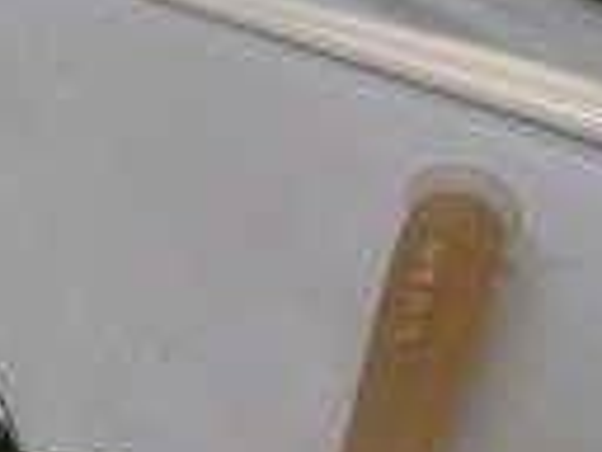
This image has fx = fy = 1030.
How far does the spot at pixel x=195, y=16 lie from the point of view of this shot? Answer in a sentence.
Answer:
That's 26.1 centimeters.
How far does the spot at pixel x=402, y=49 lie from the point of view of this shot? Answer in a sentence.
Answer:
That's 23.1 centimeters.
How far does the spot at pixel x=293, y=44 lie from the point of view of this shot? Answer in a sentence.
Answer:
That's 24.4 centimeters.
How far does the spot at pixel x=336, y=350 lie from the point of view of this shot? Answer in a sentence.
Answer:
That's 17.6 centimeters.
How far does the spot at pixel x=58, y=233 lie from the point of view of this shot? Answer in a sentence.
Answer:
That's 21.0 centimeters.
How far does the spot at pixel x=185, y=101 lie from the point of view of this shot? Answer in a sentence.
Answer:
That's 23.5 centimeters.
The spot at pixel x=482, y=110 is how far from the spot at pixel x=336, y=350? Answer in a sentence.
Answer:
I'd say 6.8 centimeters.
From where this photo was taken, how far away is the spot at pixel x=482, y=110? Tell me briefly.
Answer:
21.6 centimeters.
